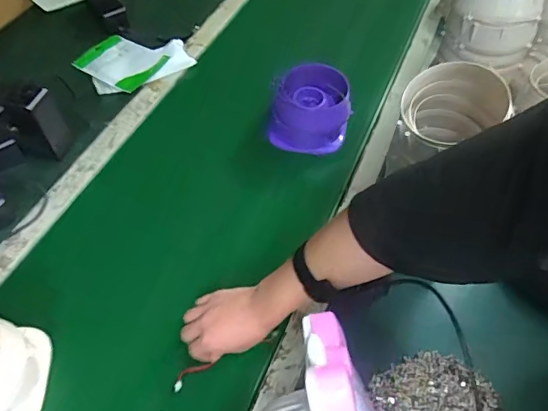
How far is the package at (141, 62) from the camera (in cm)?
96.2
